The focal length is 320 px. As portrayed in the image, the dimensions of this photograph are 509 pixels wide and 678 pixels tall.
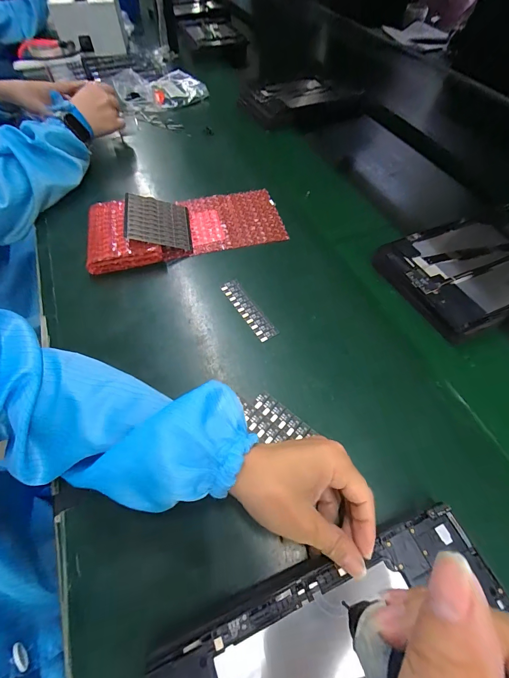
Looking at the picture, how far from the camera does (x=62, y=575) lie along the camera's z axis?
0.248 meters

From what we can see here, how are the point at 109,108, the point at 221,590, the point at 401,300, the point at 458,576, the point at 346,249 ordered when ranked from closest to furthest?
the point at 458,576 < the point at 221,590 < the point at 401,300 < the point at 346,249 < the point at 109,108

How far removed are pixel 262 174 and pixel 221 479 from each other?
2.420 ft

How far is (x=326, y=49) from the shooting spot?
1.159 m

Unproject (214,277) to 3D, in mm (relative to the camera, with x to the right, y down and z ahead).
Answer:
(-51, -78, 403)

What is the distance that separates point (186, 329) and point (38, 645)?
306 millimetres

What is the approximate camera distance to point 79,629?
0.759 feet

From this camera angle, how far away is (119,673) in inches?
8.42

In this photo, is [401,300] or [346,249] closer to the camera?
[401,300]

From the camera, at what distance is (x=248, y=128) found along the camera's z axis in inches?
24.53

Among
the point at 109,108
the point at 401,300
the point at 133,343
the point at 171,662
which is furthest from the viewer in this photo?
the point at 109,108

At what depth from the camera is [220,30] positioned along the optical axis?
0.993 m

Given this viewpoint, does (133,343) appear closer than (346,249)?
Yes

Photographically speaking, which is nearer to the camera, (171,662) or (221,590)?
(171,662)

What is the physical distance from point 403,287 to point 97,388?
0.349 metres

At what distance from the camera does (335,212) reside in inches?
19.88

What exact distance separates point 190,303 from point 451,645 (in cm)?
34.8

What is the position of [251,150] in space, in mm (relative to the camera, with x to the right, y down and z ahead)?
(-6, -409, 681)

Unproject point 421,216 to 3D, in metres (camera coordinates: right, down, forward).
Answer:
(0.296, -0.218, 0.558)

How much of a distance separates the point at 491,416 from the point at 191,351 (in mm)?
401

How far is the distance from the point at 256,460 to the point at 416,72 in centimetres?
124.4

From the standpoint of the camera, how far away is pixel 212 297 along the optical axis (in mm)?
388

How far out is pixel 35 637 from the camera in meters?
0.267
